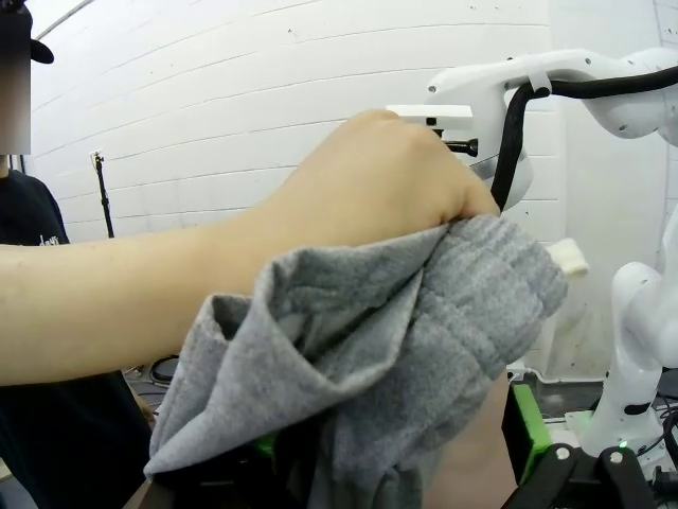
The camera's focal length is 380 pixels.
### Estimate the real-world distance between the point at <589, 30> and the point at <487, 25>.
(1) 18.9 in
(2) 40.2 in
(1) 18.9 in

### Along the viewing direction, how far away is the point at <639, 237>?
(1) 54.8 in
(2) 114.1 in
(1) 54.8 in

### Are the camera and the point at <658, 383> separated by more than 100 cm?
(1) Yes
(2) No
(2) No

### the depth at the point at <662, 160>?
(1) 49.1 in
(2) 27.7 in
(1) 49.1 in

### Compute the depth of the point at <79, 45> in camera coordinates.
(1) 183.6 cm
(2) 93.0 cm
(1) 183.6 cm

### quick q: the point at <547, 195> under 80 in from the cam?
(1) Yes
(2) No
(1) Yes

